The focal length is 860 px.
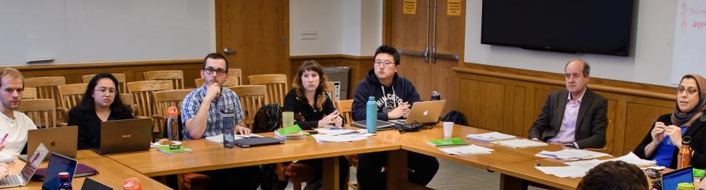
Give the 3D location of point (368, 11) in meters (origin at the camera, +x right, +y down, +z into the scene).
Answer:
(0.18, -0.96, 9.95)

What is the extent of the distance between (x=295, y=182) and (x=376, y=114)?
69cm

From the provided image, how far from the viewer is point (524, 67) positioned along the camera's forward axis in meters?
7.79

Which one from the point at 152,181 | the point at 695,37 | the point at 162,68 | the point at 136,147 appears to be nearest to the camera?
the point at 152,181

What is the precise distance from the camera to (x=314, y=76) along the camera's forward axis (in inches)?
223

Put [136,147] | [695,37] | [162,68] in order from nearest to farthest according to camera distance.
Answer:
1. [136,147]
2. [695,37]
3. [162,68]

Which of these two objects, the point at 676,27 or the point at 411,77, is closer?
the point at 676,27

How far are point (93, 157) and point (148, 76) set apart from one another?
3958 millimetres

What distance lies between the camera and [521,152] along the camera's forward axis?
4897mm

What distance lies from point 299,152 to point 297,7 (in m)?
5.26

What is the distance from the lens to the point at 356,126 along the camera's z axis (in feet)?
18.7

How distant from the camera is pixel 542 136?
566 cm

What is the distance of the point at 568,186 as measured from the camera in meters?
3.97

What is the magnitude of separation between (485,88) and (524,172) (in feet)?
13.1

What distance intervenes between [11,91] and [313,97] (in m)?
1.92

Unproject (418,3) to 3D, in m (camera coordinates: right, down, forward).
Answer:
(0.71, -1.00, 9.37)

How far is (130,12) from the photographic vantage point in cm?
884

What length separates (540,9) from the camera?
7.43 metres

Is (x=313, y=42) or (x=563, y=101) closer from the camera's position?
(x=563, y=101)

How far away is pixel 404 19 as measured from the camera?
966 cm

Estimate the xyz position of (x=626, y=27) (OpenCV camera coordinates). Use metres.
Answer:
(2.17, -0.54, 6.79)

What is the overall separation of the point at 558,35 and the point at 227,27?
3791 millimetres

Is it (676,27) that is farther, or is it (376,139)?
(676,27)
